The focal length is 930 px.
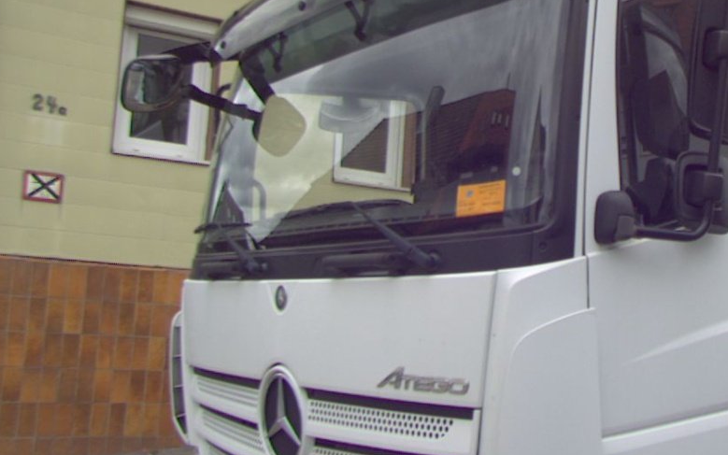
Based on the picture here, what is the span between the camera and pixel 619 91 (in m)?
2.13

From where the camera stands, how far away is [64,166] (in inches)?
290

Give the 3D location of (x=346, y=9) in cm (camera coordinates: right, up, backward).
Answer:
(-4, 69, -311)

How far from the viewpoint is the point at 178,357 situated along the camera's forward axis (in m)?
3.73

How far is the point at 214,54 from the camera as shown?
3.92 meters

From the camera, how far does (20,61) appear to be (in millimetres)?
7347

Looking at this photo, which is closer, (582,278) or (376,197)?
(582,278)

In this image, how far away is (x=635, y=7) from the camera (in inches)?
89.1

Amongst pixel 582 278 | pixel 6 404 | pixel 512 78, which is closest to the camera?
pixel 582 278

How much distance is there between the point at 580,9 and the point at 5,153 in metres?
5.91

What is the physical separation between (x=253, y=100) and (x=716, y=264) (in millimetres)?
2135

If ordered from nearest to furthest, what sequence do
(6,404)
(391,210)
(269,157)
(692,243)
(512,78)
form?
(692,243)
(391,210)
(269,157)
(512,78)
(6,404)

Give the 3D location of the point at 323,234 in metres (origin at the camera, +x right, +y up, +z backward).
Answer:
(-0.11, -0.02, -2.79)

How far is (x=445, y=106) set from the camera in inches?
177

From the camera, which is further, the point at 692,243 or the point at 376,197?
the point at 376,197

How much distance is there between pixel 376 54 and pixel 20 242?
14.9 ft

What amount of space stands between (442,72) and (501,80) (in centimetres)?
28

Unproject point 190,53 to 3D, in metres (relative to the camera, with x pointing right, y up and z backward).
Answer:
(-0.65, 0.65, -3.82)

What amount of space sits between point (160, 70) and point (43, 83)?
165 inches

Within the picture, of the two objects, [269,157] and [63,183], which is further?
[63,183]

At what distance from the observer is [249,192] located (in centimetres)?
394

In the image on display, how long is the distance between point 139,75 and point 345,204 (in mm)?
925

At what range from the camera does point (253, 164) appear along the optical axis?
153 inches
